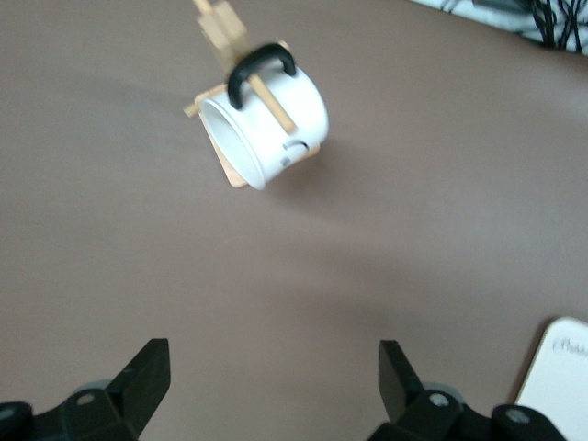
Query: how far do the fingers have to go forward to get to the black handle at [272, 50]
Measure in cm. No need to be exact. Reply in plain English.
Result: Ignoring sideways offset, the black handle at [272, 50] is ahead of the fingertips along the gripper's axis by 13 centimetres.
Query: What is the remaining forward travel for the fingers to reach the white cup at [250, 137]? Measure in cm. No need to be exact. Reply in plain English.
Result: The forward offset of the white cup at [250, 137] from the gripper's fingertips along the approach axis is 14 centimetres.
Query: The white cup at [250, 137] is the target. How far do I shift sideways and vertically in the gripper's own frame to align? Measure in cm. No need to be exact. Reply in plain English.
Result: The in-plane displacement from the gripper axis to the white cup at [250, 137] amounts to 3 centimetres left and 12 centimetres up.
